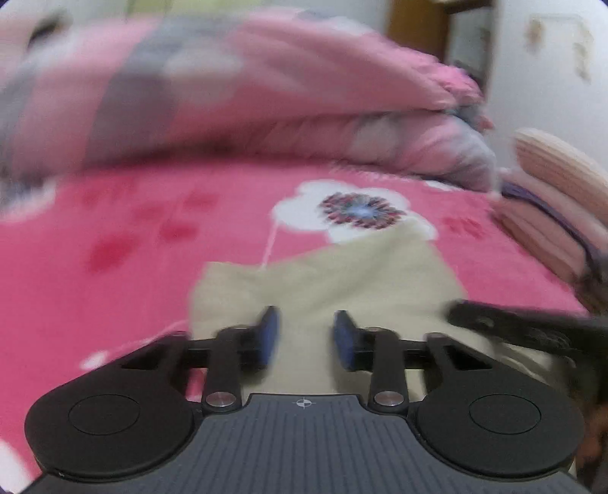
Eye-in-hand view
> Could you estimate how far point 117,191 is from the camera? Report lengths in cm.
Around 36 cm.
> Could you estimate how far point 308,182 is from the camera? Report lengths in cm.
Around 51 cm.
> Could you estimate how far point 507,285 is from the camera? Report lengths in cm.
Around 32 cm.
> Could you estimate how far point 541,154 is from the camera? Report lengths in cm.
Around 36 cm.
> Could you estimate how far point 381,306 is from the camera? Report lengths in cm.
Around 17 cm.
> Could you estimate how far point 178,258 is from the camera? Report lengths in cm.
Around 25 cm.
